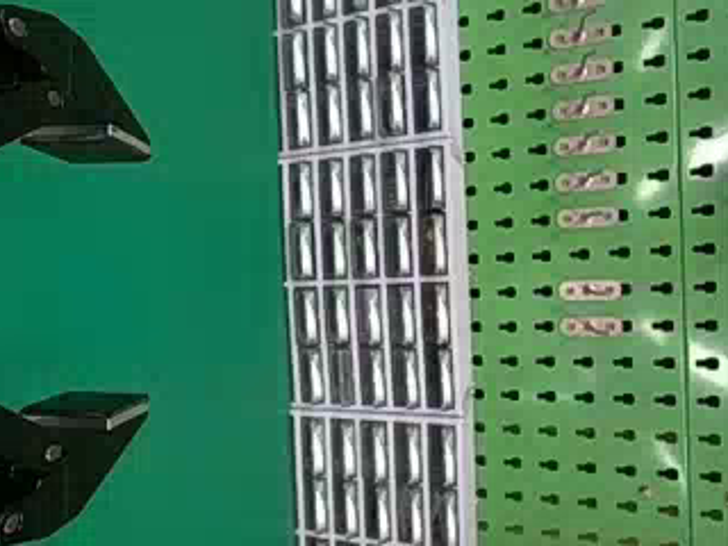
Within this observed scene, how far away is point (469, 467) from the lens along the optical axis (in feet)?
2.182

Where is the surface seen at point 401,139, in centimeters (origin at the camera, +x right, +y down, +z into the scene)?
(4.5, -16.1, 59.5)

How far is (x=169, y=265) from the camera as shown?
440 millimetres

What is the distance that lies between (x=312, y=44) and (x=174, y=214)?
0.318 m

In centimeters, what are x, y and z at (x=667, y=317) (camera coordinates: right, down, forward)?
(40.2, 5.9, 64.7)

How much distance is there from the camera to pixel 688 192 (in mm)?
636

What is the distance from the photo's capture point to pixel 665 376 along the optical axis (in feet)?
2.130

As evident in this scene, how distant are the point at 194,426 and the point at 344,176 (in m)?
0.336

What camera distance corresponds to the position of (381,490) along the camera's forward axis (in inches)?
24.32

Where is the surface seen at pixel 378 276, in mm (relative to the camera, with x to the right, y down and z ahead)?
(18, 4, 607)

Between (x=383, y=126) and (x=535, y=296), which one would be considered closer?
(x=383, y=126)

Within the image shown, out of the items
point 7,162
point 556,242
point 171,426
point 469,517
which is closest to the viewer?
point 7,162

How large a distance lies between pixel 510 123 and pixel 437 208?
0.719 feet

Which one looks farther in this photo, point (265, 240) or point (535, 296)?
point (535, 296)

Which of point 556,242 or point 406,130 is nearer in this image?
point 406,130

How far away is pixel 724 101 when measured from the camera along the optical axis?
24.46 inches

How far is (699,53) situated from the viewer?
63.2 centimetres

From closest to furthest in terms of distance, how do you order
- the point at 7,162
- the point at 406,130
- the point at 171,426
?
the point at 7,162, the point at 171,426, the point at 406,130

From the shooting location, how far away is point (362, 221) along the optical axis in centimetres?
61.2

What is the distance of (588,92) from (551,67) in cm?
6.1

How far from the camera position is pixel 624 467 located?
0.667 meters

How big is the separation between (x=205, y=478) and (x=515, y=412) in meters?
0.440

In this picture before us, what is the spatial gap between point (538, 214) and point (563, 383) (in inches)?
9.45
